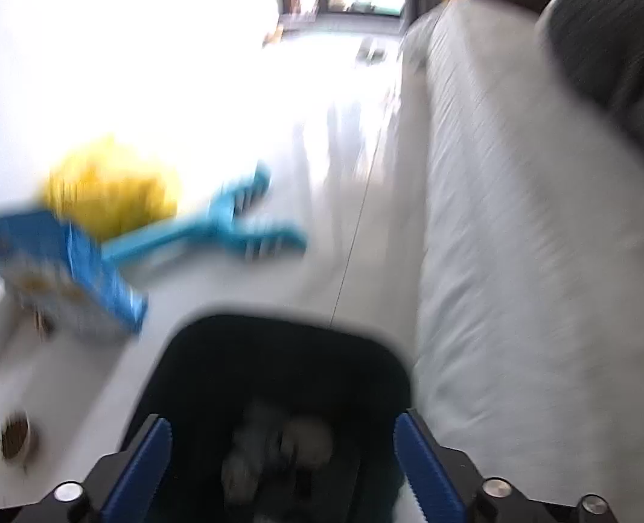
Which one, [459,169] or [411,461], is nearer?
[411,461]

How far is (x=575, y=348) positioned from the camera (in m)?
0.134

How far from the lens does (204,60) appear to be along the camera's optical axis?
128.8cm

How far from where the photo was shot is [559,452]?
11.2 centimetres

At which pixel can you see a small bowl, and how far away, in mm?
(15, 435), 475 mm

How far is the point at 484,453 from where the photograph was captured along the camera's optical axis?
0.156 m

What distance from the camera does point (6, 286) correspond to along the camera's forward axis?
0.495 metres

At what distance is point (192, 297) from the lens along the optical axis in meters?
0.690

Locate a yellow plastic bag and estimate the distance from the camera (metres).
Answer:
(107, 189), 0.722 metres

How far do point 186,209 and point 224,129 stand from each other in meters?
0.392

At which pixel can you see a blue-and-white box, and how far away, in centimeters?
[61, 265], 44.4 centimeters

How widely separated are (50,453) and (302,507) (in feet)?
1.556

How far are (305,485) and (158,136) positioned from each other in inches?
44.81

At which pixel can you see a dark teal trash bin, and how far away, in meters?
(283,351), 0.342 meters

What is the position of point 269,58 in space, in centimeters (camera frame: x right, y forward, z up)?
(-22.3, 159.1, 99.0)

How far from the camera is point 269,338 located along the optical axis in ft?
1.083

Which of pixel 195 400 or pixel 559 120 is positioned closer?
pixel 559 120

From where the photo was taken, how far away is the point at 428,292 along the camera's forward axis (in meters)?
0.392

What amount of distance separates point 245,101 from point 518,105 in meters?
1.151

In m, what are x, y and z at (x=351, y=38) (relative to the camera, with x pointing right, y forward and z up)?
(0.191, 1.776, 1.238)

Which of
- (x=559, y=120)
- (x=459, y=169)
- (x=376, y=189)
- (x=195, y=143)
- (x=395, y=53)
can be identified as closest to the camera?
(x=559, y=120)
